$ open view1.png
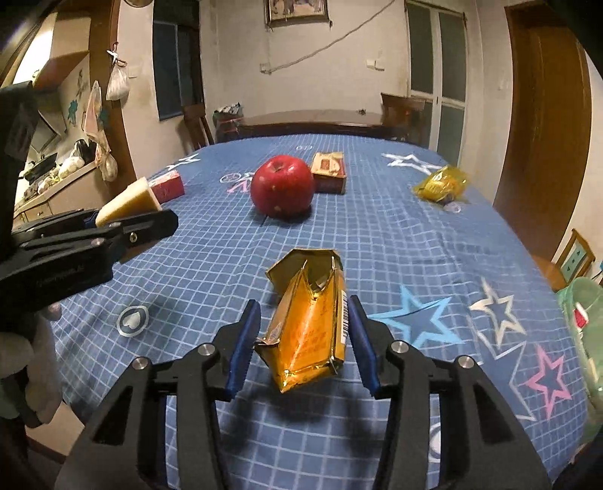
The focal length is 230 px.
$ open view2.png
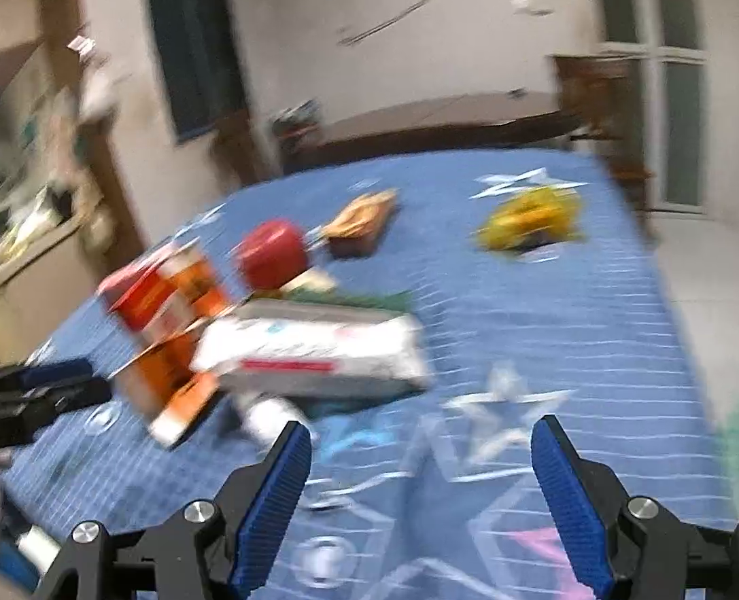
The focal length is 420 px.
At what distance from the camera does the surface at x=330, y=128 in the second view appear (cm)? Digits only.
163.0
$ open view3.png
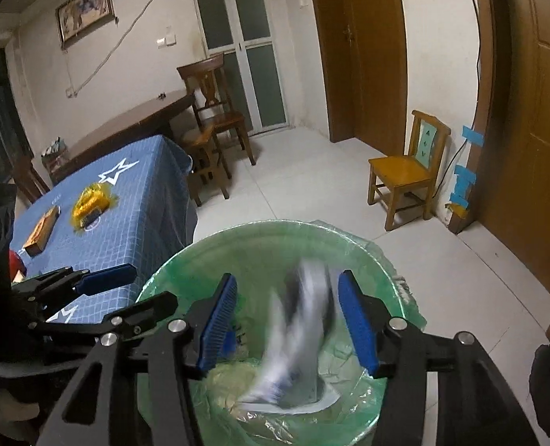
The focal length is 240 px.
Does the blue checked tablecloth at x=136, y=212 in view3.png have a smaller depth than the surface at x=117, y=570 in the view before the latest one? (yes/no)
no
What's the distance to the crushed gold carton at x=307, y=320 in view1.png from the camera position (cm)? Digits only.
12.3
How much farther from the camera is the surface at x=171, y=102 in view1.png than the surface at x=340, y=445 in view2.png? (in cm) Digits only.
117.2
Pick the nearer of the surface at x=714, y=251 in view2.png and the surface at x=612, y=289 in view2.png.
surface at x=612, y=289 in view2.png
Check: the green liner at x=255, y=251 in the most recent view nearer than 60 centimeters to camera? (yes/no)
yes
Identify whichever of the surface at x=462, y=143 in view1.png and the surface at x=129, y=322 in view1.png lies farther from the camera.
surface at x=462, y=143 in view1.png
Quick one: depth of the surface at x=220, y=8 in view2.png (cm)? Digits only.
195.5
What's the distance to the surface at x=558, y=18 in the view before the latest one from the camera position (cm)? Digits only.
162.1
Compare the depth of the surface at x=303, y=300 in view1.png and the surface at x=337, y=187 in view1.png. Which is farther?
surface at x=337, y=187 in view1.png
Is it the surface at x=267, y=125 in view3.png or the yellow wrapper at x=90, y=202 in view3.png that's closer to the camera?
yellow wrapper at x=90, y=202 in view3.png
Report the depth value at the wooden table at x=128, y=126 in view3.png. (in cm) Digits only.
94.7
